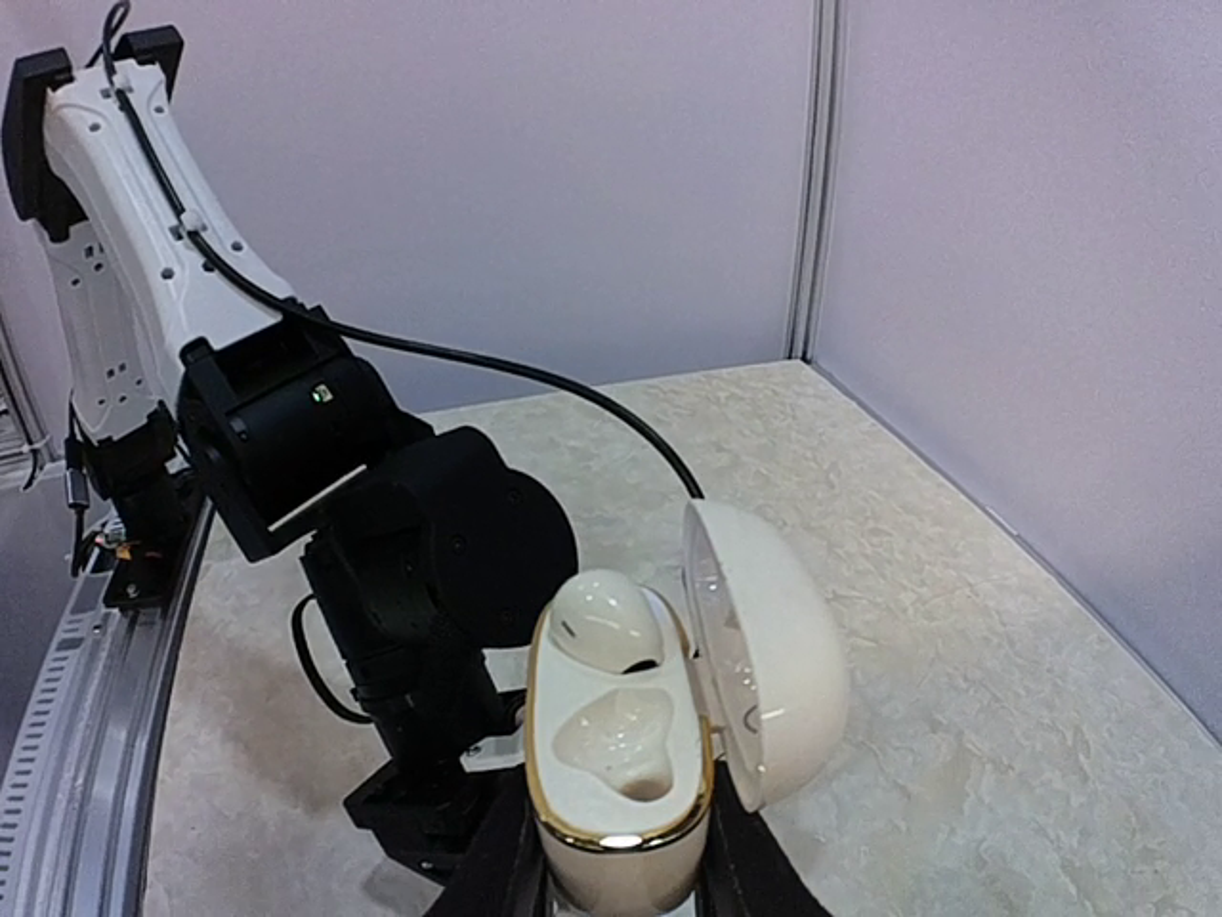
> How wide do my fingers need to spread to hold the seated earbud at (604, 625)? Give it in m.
0.014 m
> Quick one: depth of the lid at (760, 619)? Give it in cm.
7.4 cm
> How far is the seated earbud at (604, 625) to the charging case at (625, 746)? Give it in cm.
1.7 cm
